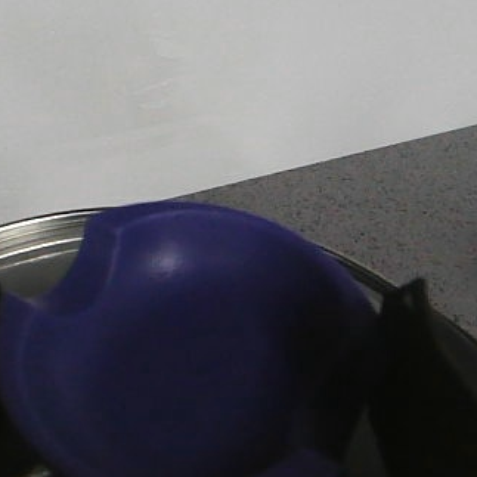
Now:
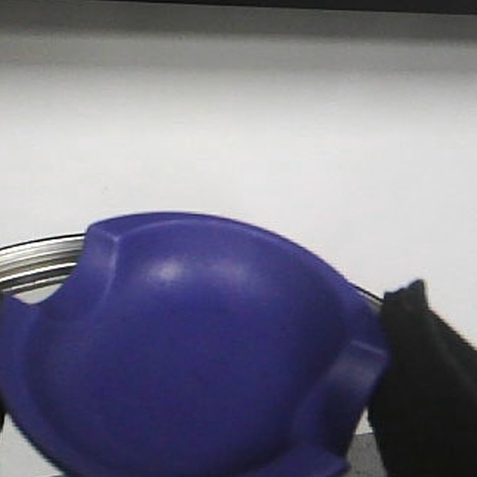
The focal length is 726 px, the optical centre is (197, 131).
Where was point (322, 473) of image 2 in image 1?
on the gripper
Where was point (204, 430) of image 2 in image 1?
moved
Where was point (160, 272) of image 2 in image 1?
moved
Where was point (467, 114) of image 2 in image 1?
out of view
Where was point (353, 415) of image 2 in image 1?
on the gripper
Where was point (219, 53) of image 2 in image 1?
out of view
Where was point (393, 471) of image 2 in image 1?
on the gripper
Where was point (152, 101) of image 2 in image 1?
out of view
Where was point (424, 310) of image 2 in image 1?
on the gripper
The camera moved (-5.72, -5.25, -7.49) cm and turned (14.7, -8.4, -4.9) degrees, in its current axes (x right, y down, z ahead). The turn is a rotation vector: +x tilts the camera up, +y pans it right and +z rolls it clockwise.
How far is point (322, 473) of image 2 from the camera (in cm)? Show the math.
In image 1: it moves with the camera, so can't triangulate
Depth ≈ 9.2 cm
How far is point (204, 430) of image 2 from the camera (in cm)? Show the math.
In image 1: it moved, so can't triangulate
Depth ≈ 10.8 cm
